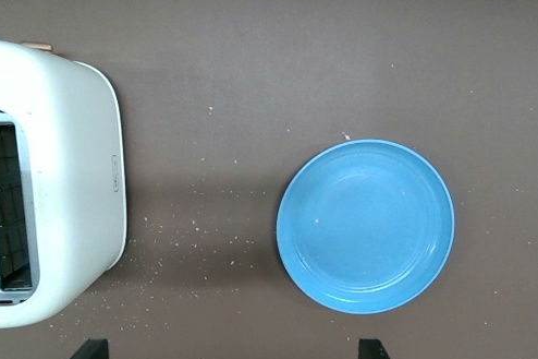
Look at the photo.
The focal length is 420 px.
The estimated width of the blue plate at (365,215) is 19.9 cm.
Measured from the camera, the toaster at (32,115) is 30.3 cm away.
The z-distance from the camera to the blue plate at (365,215) is 48.3 cm.
